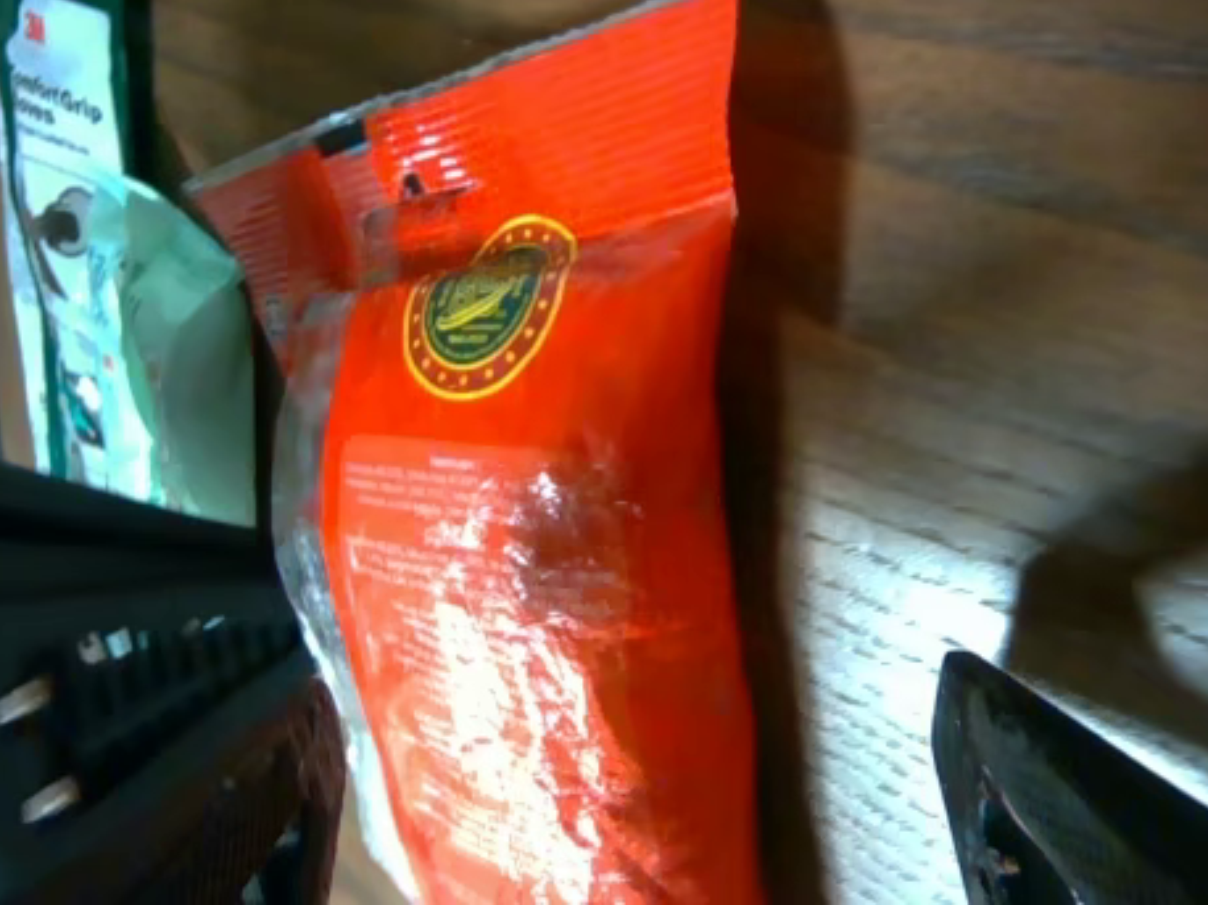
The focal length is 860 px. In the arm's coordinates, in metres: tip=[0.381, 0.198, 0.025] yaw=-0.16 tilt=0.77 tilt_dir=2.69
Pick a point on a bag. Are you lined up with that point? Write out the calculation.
Bag: at (476, 233)
Where the gripper would land if lowered vertically: (747, 659)
Gap right in the picture ≈ -0.054 m
Gap up in the picture ≈ 0.054 m
Picture right, in the arm's axes = (cos(yaw), sin(yaw)) = (cos(-0.16), sin(-0.16)) = (0.987, -0.159)
Picture up, in the arm's axes = (-sin(yaw), cos(yaw)) = (0.159, 0.987)
Move = gap right · picture right + gap up · picture up = -0.054 · (0.987, -0.159) + 0.054 · (0.159, 0.987) = (-0.045, 0.062) m
New position = tip + move = (0.381, 0.198) + (-0.045, 0.062) = (0.336, 0.260) m
Length of the move = √((-0.045)² + 0.062²) = 0.077 m
Lined up (within 0.02 m)? 0.077 ≥ 0.02, so no
